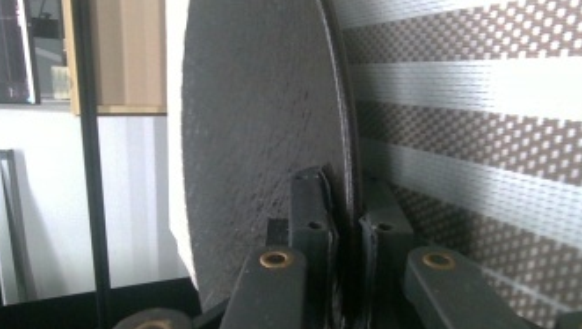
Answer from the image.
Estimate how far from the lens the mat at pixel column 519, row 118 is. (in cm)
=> 7.8 cm
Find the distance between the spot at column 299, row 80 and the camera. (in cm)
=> 13.0 cm
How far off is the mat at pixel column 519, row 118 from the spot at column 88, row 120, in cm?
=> 113.1 cm
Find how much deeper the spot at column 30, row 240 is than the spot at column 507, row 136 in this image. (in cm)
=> 110.8 cm
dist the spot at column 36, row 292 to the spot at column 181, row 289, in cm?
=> 46.1 cm
